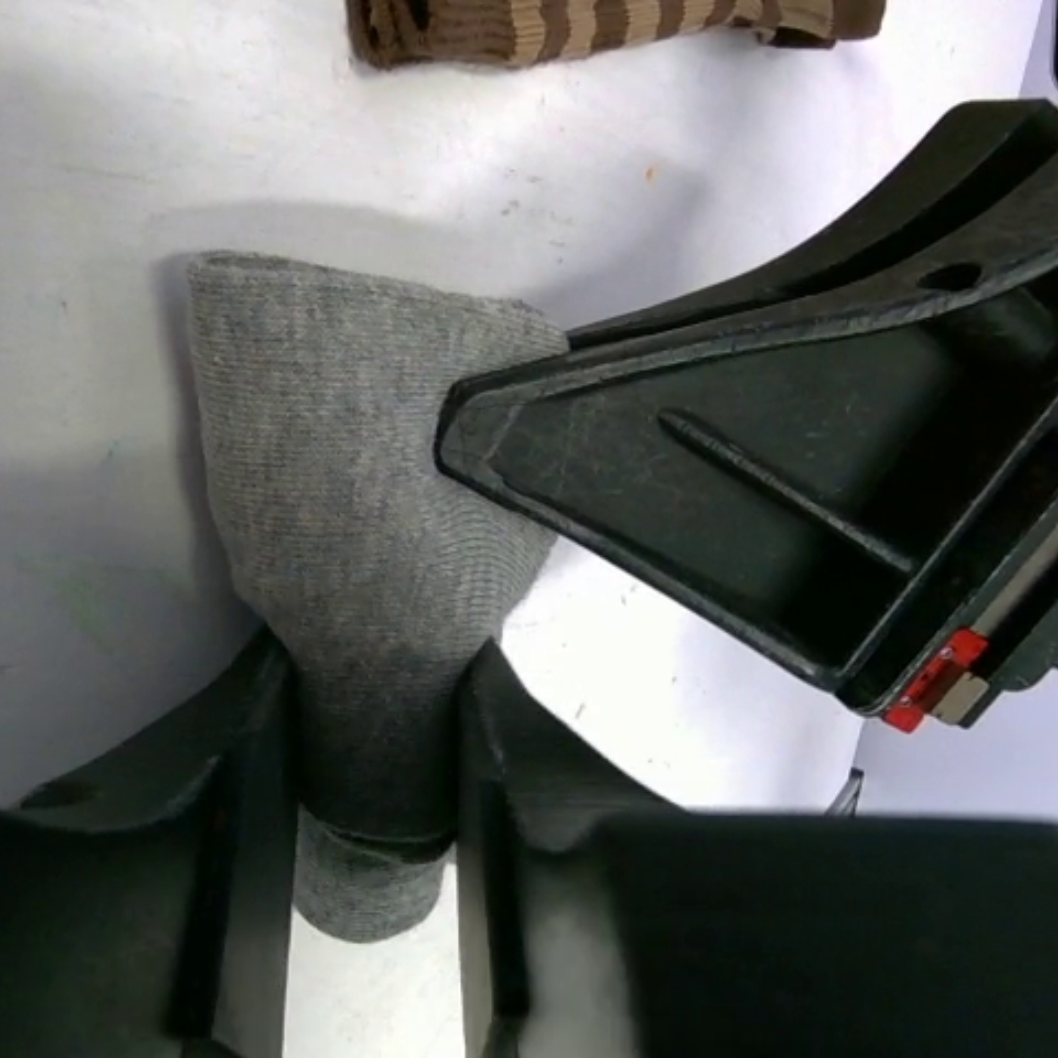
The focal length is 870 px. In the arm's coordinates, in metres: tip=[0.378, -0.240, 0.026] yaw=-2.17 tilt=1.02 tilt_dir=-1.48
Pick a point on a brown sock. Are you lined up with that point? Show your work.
Brown sock: pixel (391, 31)
Going straight down, the gripper lands at: (316, 611)
Error right in the picture ≈ 0.008 m
Error up in the picture ≈ 0.095 m
Picture right, in the arm's axes = (cos(yaw), sin(yaw)) = (cos(-2.17), sin(-2.17)) = (-0.564, -0.826)
Picture up, in the arm's axes = (-sin(yaw), cos(yaw)) = (0.826, -0.564)
Move = error right * picture right + error up * picture up = 0.008 * (-0.564, -0.826) + 0.095 * (0.826, -0.564) = (0.074, -0.060) m
Goal = tip + move = (0.378, -0.240) + (0.074, -0.060) = (0.452, -0.300) m
Length of the move = sqrt(0.074^2 + (-0.060)^2) = 0.095 m
Lined up (within 0.02 m)? 0.095 >= 0.02, so no
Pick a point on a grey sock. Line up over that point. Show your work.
Grey sock: pixel (382, 571)
Going straight down, the gripper lands at: (316, 611)
Error right in the picture ≈ -0.014 m (measured parallel to the ground, though from here the point appears right of the landing spot)
Error up in the picture ≈ 0.019 m
Picture right, in the arm's axes = (cos(yaw), sin(yaw)) = (cos(-2.17), sin(-2.17)) = (-0.564, -0.826)
Picture up, in the arm's axes = (-sin(yaw), cos(yaw)) = (0.826, -0.564)
Move = error right * picture right + error up * picture up = -0.014 * (-0.564, -0.826) + 0.019 * (0.826, -0.564) = (0.024, 0.001) m
Goal = tip + move = (0.378, -0.240) + (0.024, 0.001) = (0.402, -0.239) m
Length of the move = sqrt(0.024^2 + 0.001^2) = 0.024 m
Lined up before moving (within 0.02 m)? 0.024 >= 0.02, so no
